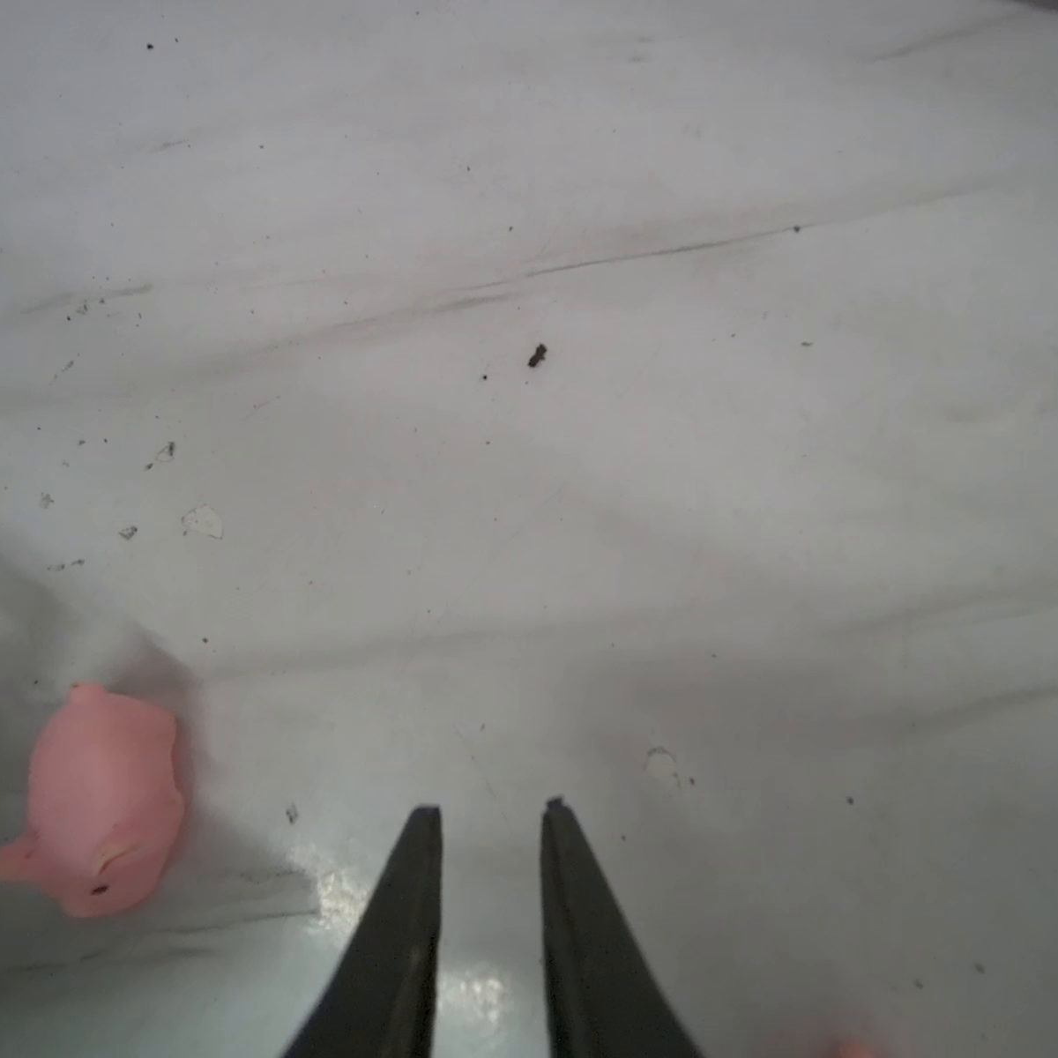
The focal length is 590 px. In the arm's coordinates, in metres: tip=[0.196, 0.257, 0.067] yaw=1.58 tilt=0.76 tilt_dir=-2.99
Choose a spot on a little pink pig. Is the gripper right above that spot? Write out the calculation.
Little pink pig: at (104, 809)
Where the gripper would land: (508, 781)
Offset right in the picture ≈ -0.089 m
Offset up in the picture ≈ -0.003 m
Picture right, in the arm's axes = (cos(yaw), sin(yaw)) = (cos(1.58), sin(1.58)) = (-0.009, 1.000)
Picture up, in the arm's axes = (-sin(yaw), cos(yaw)) = (-1.000, -0.009)
Move = offset right × picture right + offset up × picture up = -0.089 × (-0.009, 1.000) + (-0.003) × (-1.000, -0.009) = (0.004, -0.089) m
New position = tip + move = (0.196, 0.257) + (0.004, -0.089) = (0.200, 0.168) m
Length of the move = √(0.004² + (-0.089)²) = 0.089 m
Lined up (within 0.02 m)? 0.089 ≥ 0.02, so no
